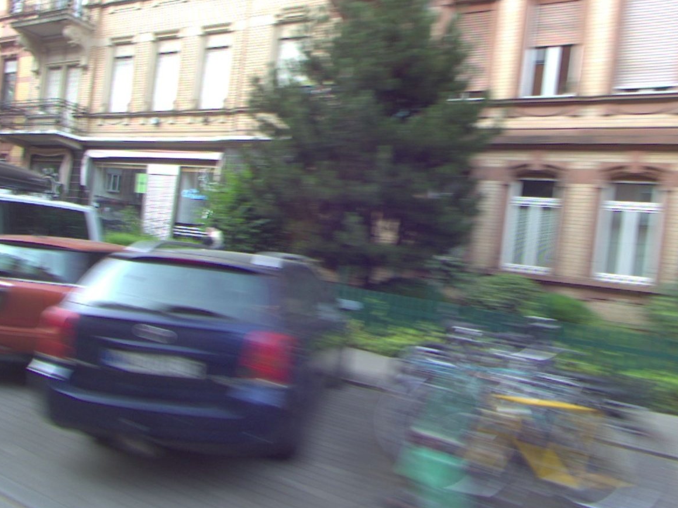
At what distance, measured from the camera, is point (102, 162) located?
19.9 meters

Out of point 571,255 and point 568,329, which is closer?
point 568,329

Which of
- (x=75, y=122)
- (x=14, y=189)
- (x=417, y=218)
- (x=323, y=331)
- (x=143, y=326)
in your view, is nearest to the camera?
(x=143, y=326)

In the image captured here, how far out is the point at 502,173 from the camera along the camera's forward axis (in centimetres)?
1251

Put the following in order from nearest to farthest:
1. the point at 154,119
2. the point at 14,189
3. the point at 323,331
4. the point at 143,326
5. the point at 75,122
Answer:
the point at 143,326
the point at 323,331
the point at 14,189
the point at 154,119
the point at 75,122

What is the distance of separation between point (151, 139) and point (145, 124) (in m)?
0.95

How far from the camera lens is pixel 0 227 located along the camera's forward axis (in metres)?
8.21

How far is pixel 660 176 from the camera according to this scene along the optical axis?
35.6 ft

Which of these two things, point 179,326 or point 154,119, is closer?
point 179,326

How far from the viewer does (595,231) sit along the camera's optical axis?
37.4ft

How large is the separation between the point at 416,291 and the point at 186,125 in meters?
10.6

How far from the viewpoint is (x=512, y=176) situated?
490 inches

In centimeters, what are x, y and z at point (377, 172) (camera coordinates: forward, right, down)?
(1051, 71, -141)

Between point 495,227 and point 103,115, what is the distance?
1395cm

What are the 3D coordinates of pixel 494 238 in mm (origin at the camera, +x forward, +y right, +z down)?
(12481, 3417, -316)

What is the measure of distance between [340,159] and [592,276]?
5.54m

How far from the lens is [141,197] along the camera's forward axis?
2180 cm

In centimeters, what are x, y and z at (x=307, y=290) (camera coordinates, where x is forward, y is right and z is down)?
(489, -25, 30)

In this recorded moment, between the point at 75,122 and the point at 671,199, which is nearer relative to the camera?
the point at 671,199

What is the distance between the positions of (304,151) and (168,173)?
9079mm

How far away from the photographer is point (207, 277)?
3885 mm

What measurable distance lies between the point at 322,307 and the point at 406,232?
566cm

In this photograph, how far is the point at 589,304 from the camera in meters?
11.3
